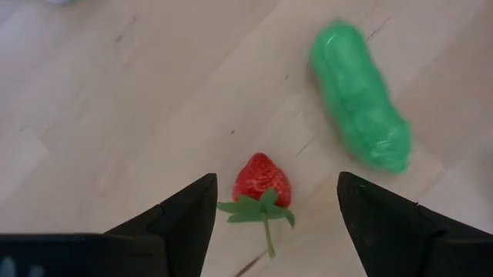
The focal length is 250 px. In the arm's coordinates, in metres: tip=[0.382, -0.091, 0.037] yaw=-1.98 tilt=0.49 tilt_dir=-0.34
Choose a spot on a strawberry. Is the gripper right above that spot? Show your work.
Strawberry: at (261, 178)
Going straight down, the gripper lands at: (270, 183)
Error right in the image ≈ -0.004 m
Error up in the image ≈ 0.002 m
Image right, in the arm's axes = (cos(yaw), sin(yaw)) = (cos(-1.98), sin(-1.98)) = (-0.398, -0.917)
Image up, in the arm's axes = (-sin(yaw), cos(yaw)) = (0.917, -0.398)
Move = error right · image right + error up · image up = -0.004 · (-0.398, -0.917) + 0.002 · (0.917, -0.398) = (0.003, 0.003) m
Goal = tip + move = (0.382, -0.091) + (0.003, 0.003) = (0.385, -0.088) m
Distance to move = √(0.003² + 0.003²) = 0.004 m
Lined up (within 0.02 m)? 0.004 < 0.02, so yes
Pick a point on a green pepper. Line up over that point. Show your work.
Green pepper: at (358, 96)
Going straight down, the gripper lands at: (270, 183)
Error right in the image ≈ 0.044 m
Error up in the image ≈ 0.043 m
Image right, in the arm's axes = (cos(yaw), sin(yaw)) = (cos(-1.98), sin(-1.98)) = (-0.398, -0.917)
Image up, in the arm's axes = (-sin(yaw), cos(yaw)) = (0.917, -0.398)
Move = error right · image right + error up · image up = 0.044 · (-0.398, -0.917) + 0.043 · (0.917, -0.398) = (0.022, -0.057) m
Goal = tip + move = (0.382, -0.091) + (0.022, -0.057) = (0.404, -0.148) m
Distance to move = √(0.022² + (-0.057)²) = 0.061 m
Lined up already (within 0.02 m)? 0.061 ≥ 0.02, so no
